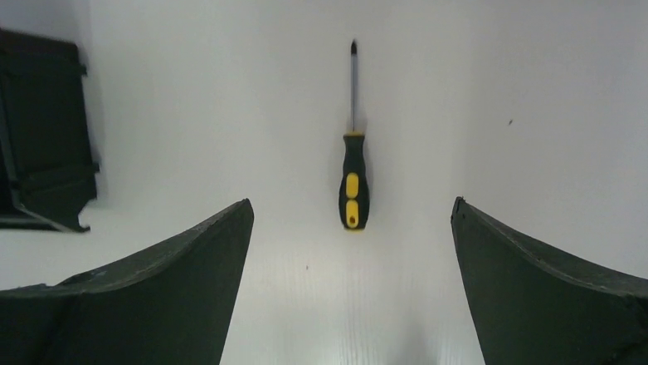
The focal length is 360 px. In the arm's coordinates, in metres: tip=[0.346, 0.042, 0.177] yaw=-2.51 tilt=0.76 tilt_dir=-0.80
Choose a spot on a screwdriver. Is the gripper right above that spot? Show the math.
Screwdriver: pixel (353, 177)
Going straight down, the gripper lands at: (376, 159)
Error right in the picture ≈ -0.017 m
Error up in the picture ≈ -0.012 m
Picture right, in the arm's axes = (cos(yaw), sin(yaw)) = (cos(-2.51), sin(-2.51)) = (-0.807, -0.590)
Picture up, in the arm's axes = (-sin(yaw), cos(yaw)) = (0.590, -0.807)
Move = error right * picture right + error up * picture up = -0.017 * (-0.807, -0.590) + (-0.012) * (0.590, -0.807) = (0.007, 0.020) m
Goal = tip + move = (0.346, 0.042) + (0.007, 0.020) = (0.353, 0.062) m
Distance to move = sqrt(0.007^2 + 0.020^2) = 0.021 m
Lined up (within 0.02 m)? 0.021 >= 0.02, so no
